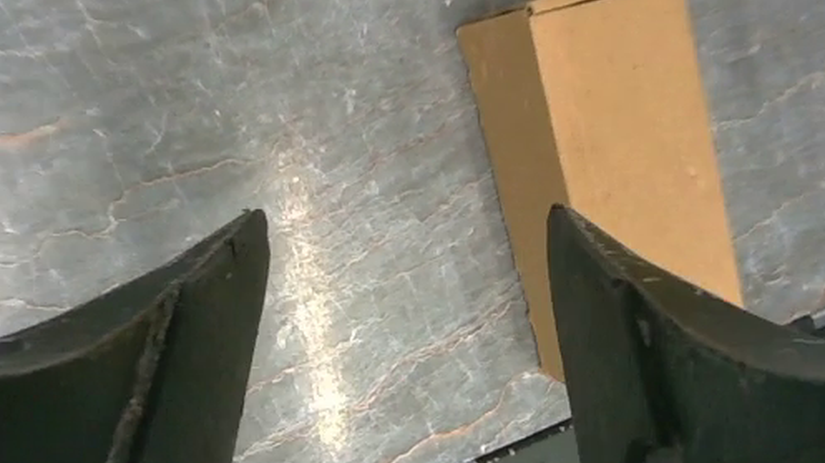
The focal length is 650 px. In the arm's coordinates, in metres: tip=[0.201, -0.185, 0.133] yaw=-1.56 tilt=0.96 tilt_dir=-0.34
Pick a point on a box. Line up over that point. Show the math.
Box: at (588, 85)
Going straight down, the gripper lands at: (267, 197)
Error right in the image ≈ 0.122 m
Error up in the image ≈ 0.045 m
Image right, in the arm's axes = (cos(yaw), sin(yaw)) = (cos(-1.56), sin(-1.56)) = (0.011, -1.000)
Image up, in the arm's axes = (-sin(yaw), cos(yaw)) = (1.000, 0.011)
Move = error right × image right + error up × image up = 0.122 × (0.011, -1.000) + 0.045 × (1.000, 0.011) = (0.046, -0.122) m
Target = tip + move = (0.201, -0.185) + (0.046, -0.122) = (0.247, -0.307) m
Distance to move = √(0.046² + (-0.122)²) = 0.130 m
Lined up before moving (within 0.02 m)? 0.130 ≥ 0.02, so no
